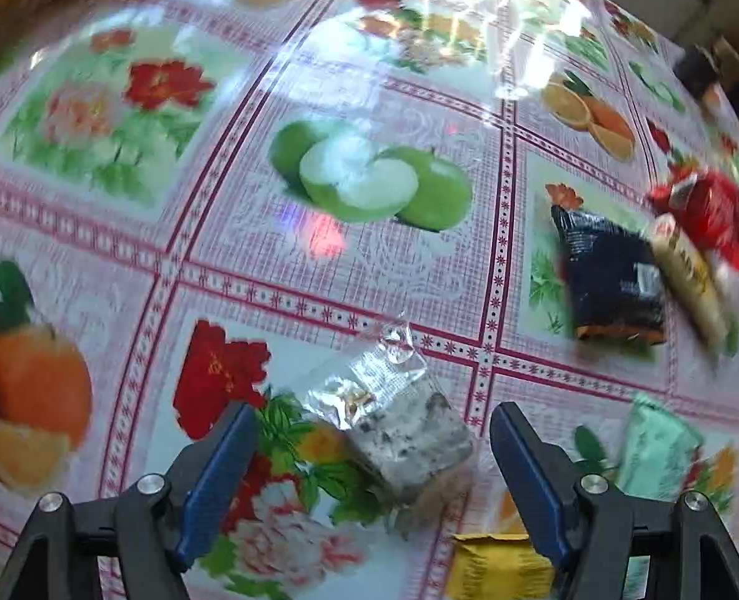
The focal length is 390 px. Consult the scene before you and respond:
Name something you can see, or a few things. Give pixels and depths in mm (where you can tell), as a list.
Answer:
- yellow-and-white packet (498, 576): 103 mm
- fruit-print tablecloth (379, 132): 158 mm
- clear-wrapped grey speckled snack (404, 445)

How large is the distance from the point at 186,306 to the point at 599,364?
17.0 cm

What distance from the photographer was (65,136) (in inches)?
4.29

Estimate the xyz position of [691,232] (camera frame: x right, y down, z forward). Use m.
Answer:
(0.204, -0.044, 0.178)

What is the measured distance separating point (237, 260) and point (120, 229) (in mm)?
47

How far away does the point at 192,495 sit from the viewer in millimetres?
69

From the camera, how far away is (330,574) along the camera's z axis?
0.106 meters

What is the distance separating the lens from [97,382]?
10.4 cm

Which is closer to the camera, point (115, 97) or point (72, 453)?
point (72, 453)

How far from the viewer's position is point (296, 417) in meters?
0.120

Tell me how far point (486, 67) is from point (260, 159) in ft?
0.486

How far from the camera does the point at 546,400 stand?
13.9cm

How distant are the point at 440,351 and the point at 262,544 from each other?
92 mm

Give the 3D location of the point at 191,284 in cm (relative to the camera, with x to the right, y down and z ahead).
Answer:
(-6.1, -0.6, 12.3)

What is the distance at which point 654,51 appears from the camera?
0.297 metres

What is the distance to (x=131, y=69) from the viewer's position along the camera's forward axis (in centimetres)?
12.5

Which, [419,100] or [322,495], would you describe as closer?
[322,495]

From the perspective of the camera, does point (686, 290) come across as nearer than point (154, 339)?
No
